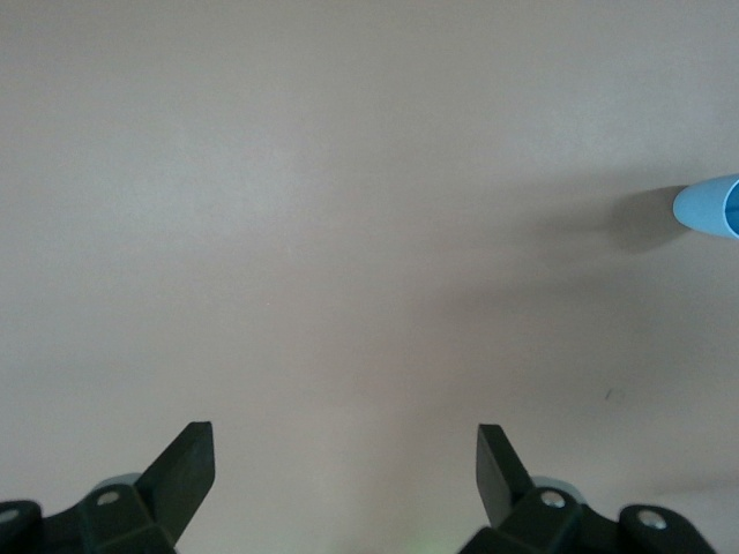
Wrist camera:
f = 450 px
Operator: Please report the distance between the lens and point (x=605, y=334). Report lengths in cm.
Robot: 62cm.
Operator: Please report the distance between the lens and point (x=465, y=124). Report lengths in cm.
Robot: 57cm.
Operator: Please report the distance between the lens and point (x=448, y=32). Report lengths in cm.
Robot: 55cm.
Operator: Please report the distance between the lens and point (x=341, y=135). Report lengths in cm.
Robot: 57cm.
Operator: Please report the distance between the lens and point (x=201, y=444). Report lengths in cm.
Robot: 14cm.
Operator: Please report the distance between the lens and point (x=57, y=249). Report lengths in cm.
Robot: 60cm.
